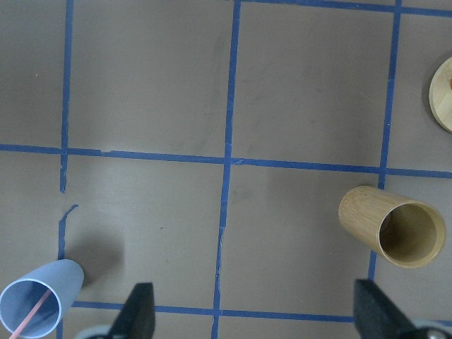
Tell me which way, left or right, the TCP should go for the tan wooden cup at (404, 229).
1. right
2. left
1
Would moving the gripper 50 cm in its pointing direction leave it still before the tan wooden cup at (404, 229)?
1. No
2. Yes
1
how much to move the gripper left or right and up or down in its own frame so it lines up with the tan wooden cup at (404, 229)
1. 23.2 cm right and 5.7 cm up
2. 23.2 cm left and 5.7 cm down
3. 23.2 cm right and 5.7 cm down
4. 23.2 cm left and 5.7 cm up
3
